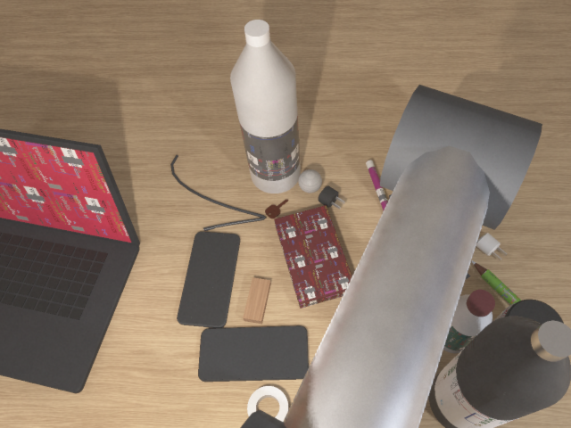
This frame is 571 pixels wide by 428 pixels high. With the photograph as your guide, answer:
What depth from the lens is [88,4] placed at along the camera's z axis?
3.684 feet

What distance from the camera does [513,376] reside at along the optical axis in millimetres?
441

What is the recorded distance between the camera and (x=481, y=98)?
0.930m

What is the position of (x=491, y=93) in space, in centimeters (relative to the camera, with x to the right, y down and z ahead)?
(38.7, -22.7, 93.5)

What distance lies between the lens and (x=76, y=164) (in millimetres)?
677

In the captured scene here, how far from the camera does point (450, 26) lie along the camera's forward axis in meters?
1.028

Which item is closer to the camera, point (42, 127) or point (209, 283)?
point (209, 283)

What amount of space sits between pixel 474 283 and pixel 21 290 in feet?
2.280

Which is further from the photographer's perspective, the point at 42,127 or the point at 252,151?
the point at 42,127

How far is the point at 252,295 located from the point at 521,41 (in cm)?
74.4

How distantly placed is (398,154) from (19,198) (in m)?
0.622

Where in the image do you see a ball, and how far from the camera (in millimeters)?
[310,181], 818 millimeters

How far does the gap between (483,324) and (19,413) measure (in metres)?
0.636

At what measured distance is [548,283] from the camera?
0.748 metres

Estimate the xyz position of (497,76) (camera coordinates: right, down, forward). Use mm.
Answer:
(407, -265, 955)

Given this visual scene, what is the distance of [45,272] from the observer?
2.596 ft

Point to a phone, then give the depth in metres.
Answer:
(253,353), 0.715 metres

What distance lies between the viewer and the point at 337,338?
31.0 cm

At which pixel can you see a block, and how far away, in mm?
(257, 300), 746 mm
